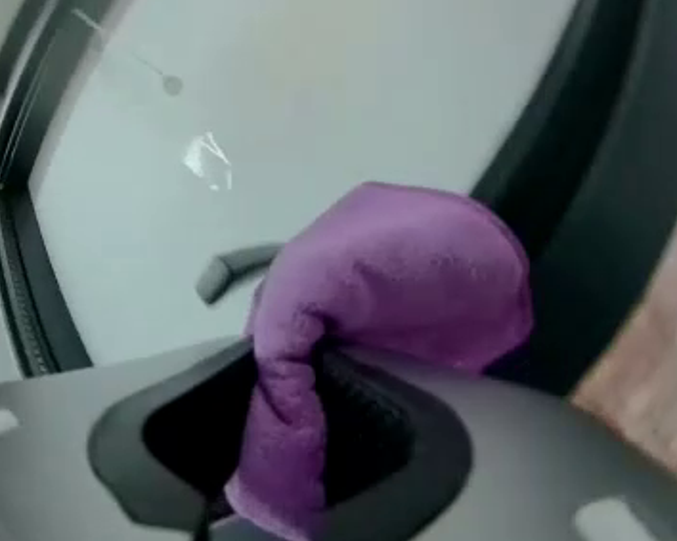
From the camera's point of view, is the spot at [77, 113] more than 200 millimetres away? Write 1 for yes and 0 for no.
1
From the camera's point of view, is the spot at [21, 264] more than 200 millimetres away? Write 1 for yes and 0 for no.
1
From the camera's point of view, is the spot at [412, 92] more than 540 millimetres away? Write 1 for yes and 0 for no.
0
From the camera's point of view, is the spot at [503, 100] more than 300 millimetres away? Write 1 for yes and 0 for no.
0
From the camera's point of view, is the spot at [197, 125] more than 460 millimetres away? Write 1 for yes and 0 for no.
0
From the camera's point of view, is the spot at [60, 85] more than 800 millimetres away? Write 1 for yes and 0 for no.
0
